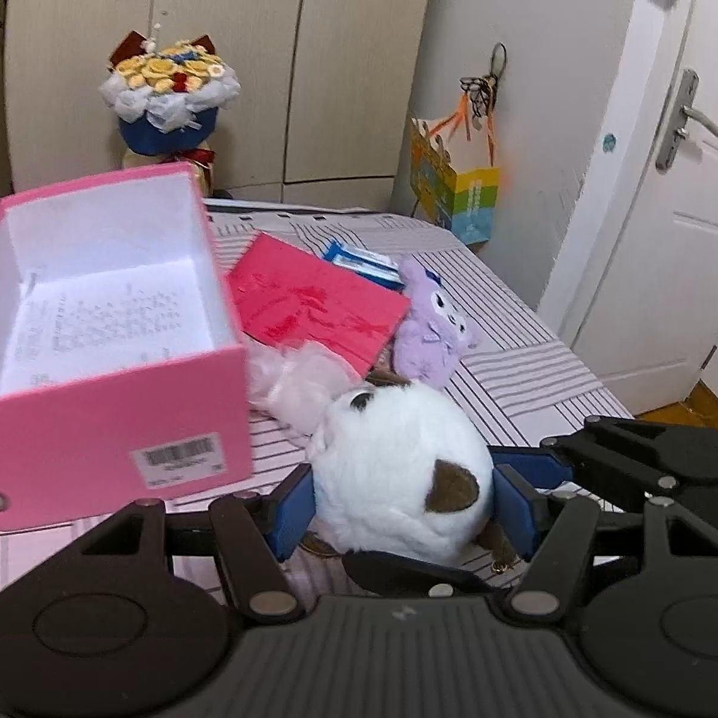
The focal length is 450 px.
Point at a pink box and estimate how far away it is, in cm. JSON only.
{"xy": [82, 353], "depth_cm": 30.6}
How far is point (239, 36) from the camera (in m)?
0.762
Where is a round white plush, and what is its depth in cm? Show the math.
Position in the image: (374, 458)
Endpoints: (310, 459), (491, 480)
Span in the image = √((491 − 310)² + (480 − 459)²) = 182 px
True span ≈ 6.0 cm
Distance = focal length × true span ÷ span in the image = 450 × 6.0 ÷ 182 = 14.8 cm
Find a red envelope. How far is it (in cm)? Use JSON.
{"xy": [291, 298], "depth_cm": 37.1}
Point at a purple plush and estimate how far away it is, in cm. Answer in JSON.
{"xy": [431, 342], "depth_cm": 35.0}
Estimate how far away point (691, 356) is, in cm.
129.9
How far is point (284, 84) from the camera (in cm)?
90.4
